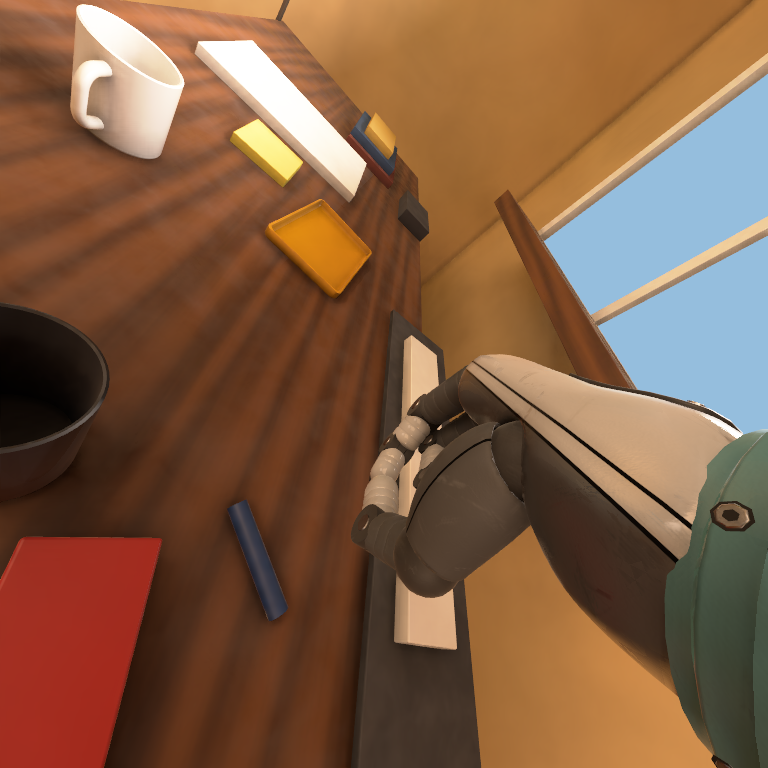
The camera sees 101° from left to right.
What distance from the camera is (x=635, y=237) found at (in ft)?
2.871

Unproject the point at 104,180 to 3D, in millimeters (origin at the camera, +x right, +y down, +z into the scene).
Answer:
(-291, -212, 326)

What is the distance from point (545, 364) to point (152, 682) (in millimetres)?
1150

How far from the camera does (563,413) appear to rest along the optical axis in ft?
0.229

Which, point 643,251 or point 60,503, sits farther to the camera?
point 643,251

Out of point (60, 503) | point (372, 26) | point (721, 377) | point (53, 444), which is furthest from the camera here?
point (372, 26)

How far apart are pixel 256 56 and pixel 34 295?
833 mm

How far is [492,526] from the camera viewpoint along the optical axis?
0.262 feet

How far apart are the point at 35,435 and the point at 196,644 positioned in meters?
0.171

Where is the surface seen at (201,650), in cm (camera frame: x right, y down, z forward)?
(-12.2, 17.9, 21.0)

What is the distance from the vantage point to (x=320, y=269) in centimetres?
51.8

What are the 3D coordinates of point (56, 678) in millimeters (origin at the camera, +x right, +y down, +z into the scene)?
(-147, 132, 140)

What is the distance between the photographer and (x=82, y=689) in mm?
144

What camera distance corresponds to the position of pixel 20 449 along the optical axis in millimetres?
131

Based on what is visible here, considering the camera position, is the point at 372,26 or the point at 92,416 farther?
the point at 372,26

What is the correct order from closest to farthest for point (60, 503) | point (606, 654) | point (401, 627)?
point (60, 503) → point (401, 627) → point (606, 654)

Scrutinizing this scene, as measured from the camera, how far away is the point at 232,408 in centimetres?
30.5

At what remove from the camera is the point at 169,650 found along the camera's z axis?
0.655 feet

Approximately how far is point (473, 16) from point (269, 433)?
73.37 inches

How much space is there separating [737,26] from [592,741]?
2.305 metres

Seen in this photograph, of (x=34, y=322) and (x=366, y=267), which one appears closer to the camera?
(x=34, y=322)

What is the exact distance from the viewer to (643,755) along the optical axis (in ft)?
1.736

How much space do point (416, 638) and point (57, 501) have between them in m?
0.296
